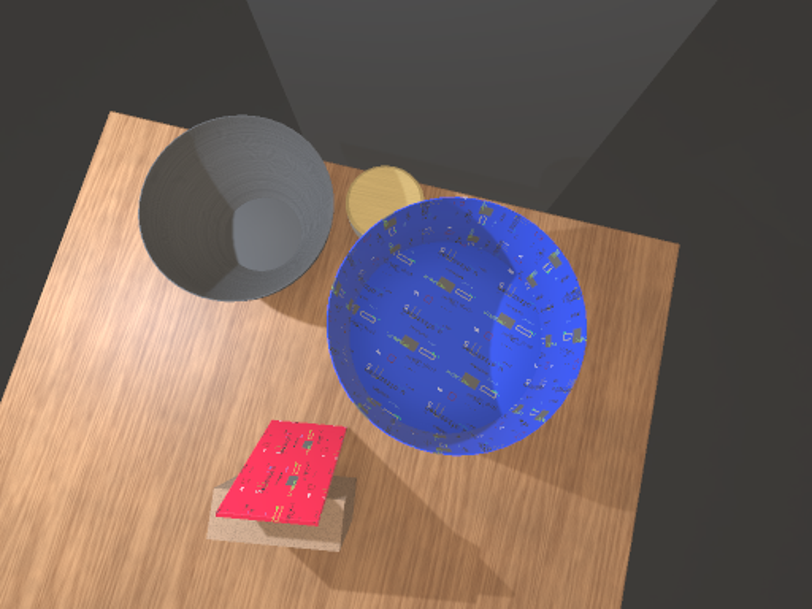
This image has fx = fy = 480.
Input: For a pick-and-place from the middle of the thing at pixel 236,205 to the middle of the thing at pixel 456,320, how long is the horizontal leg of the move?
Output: 0.232m
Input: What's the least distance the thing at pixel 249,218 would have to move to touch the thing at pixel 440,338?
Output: 0.031m
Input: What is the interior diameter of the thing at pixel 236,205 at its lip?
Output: 0.182m
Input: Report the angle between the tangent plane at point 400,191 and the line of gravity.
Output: 90°
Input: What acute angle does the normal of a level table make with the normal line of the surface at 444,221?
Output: 88°
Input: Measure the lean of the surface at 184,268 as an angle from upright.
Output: 26°
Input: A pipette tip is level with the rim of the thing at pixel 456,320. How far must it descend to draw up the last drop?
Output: 0.117m
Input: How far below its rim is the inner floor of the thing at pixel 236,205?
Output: 0.087m
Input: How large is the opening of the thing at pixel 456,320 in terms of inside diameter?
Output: 0.217m
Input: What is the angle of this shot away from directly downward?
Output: 9°
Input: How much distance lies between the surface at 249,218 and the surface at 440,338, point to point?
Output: 0.252m
